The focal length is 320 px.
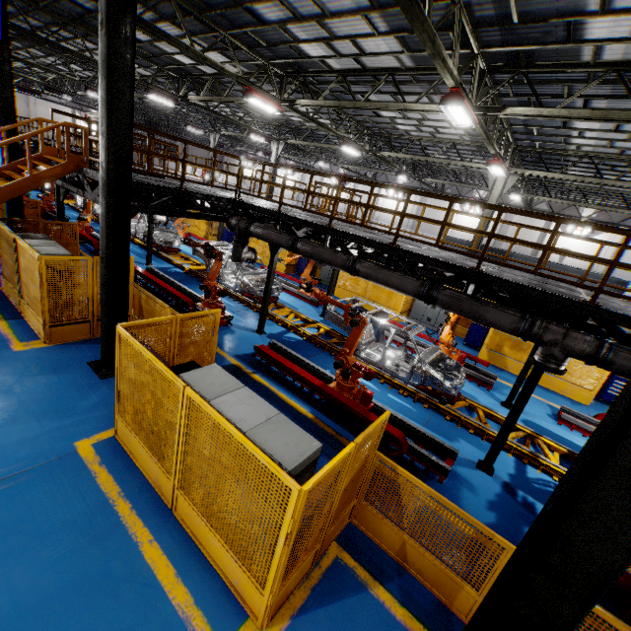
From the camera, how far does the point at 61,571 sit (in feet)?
12.6

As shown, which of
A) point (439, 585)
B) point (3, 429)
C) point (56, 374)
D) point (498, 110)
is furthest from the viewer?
point (498, 110)

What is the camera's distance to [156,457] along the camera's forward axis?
4.98m

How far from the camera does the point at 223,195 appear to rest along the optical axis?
11031 mm

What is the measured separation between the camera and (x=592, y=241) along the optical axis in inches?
335

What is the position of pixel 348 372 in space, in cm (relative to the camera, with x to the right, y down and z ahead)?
(82, 141, 783)

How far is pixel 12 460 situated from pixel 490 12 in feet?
39.7

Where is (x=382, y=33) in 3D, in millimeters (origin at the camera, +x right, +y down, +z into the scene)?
(1735, -7365, 8227)

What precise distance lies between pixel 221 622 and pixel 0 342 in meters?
8.03

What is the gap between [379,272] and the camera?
7.53 m

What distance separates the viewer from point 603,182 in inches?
509

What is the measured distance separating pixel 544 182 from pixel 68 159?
24.4 meters

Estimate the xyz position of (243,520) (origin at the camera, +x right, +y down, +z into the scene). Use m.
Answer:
(-0.89, 2.52, 3.88)

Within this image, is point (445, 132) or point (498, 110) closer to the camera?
point (498, 110)

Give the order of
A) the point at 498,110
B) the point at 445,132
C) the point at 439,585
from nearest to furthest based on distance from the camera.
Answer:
1. the point at 439,585
2. the point at 498,110
3. the point at 445,132

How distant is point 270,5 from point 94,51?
1407 centimetres

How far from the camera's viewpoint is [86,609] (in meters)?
3.56

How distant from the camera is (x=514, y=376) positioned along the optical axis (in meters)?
13.0

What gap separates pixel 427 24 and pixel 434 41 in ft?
1.63

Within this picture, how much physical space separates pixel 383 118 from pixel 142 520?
58.3 feet

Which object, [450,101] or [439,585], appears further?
[450,101]

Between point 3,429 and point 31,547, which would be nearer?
point 31,547

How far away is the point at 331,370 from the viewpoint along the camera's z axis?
995cm
